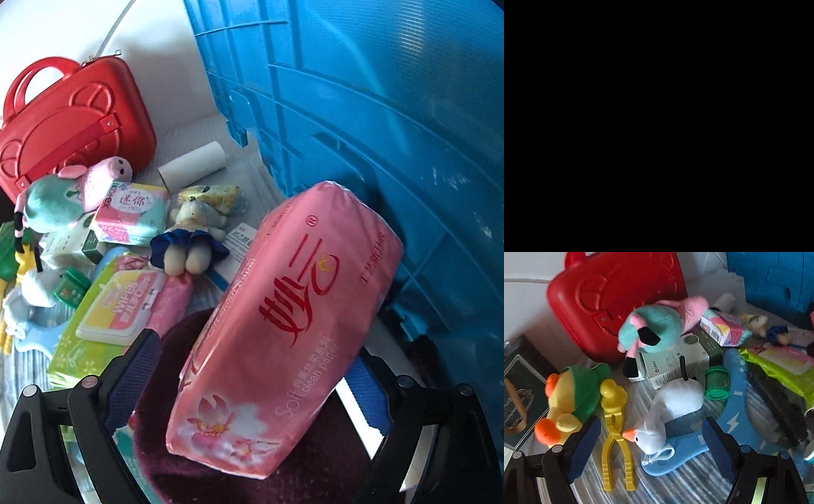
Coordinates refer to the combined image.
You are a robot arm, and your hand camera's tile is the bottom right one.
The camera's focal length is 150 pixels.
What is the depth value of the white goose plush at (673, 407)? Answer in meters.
About 0.205 meters.

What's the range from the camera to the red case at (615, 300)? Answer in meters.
About 0.237 meters.

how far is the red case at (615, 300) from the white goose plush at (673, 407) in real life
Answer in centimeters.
About 20.2 centimeters.

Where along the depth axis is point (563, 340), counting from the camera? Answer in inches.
About 14.0 inches.

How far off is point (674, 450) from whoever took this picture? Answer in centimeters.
About 19.7 centimeters.

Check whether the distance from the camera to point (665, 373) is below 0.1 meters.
No.

